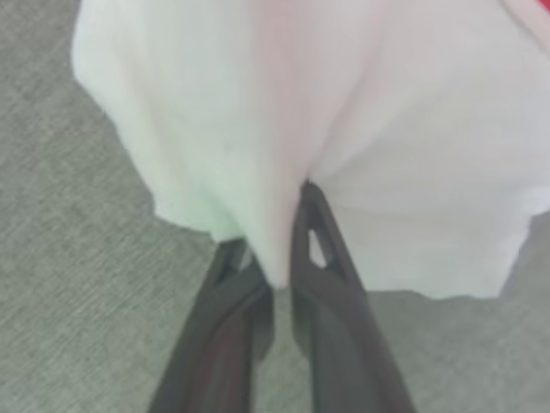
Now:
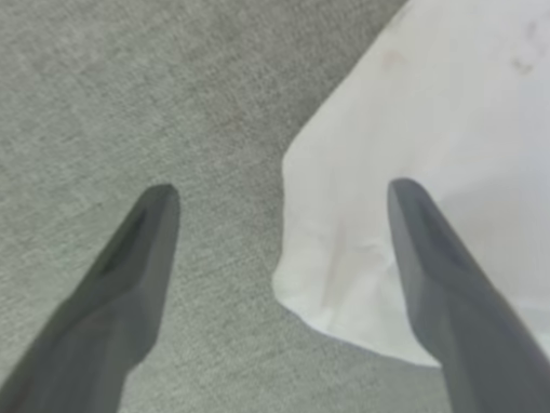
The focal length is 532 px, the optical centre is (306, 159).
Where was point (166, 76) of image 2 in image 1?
out of view
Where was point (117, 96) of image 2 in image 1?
out of view
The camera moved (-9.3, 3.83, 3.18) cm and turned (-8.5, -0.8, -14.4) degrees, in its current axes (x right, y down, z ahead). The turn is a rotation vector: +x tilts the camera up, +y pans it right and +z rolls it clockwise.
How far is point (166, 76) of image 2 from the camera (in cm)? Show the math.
Match in image 1: out of view, so can't triangulate
Depth ≈ 12.1 cm
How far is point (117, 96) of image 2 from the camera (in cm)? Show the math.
Match in image 1: out of view, so can't triangulate
Depth ≈ 12.4 cm
